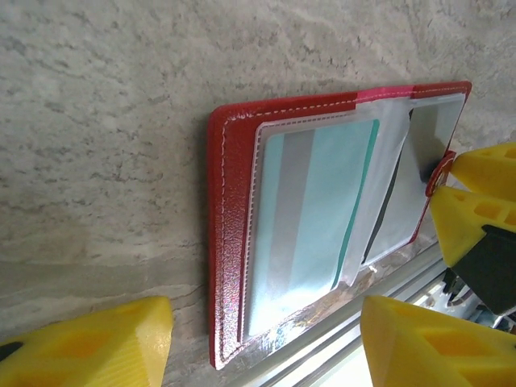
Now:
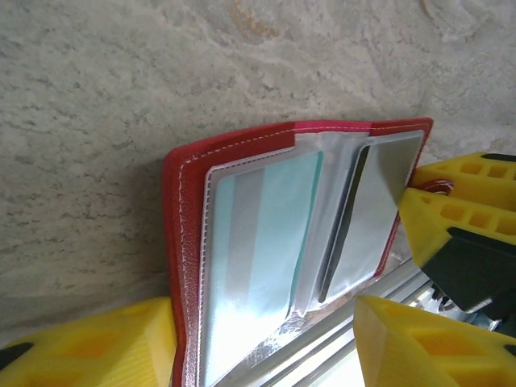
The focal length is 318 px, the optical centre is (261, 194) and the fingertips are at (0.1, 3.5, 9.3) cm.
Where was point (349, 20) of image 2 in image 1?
out of view
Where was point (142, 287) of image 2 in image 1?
[169, 262]
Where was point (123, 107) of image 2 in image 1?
[162, 56]
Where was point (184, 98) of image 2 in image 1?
[224, 52]
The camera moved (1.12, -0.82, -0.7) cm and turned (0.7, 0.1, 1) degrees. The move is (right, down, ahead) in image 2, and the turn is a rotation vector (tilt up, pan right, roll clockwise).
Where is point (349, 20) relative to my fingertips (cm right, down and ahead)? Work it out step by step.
Same point in image 1: out of view, so can't triangulate
Depth by eye: about 11.3 cm
Right of the camera = (x - centre x) * depth / focal length = (349 - 261) * 11.3 / 318 = 3.1 cm
Down from the camera = (y - centre y) * depth / focal length = (20 - 194) * 11.3 / 318 = -6.2 cm
Offset = (right, down, depth) - fingertips = (3.1, -6.2, 11.3) - (0.1, 3.5, 9.3) = (3.0, -9.7, 2.0) cm
Between the fingers? no
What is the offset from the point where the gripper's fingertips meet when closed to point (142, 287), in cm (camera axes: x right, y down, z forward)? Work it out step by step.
Same point in image 1: (169, 262)
Lens distortion: small
Without the rotation = (169, 262) rotated by (-0.7, -0.1, -1) degrees = (169, 268)
Parallax in x = 169 - 142 = 27 px
Pixels from centre = 169 - 261 = -92 px
Depth = (focal length * move right - pixels from centre * move ahead) / parallax = (318 * 1.12 - (-92) * (-0.7)) / 27 = (356.16 - 64.4) / 27 = 291.76 / 27 = 10.8 cm
Right of the camera = (x - centre x) * depth / focal length = (142 - 261) * 10.8 / 318 = -4.0 cm
Down from the camera = (y - centre y) * depth / focal length = (287 - 194) * 10.8 / 318 = 3.2 cm
Offset = (right, down, depth) - fingertips = (-4.0, 3.2, 10.8) - (0.1, 3.5, 9.3) = (-4.1, -0.3, 1.5) cm
Between the fingers? maybe
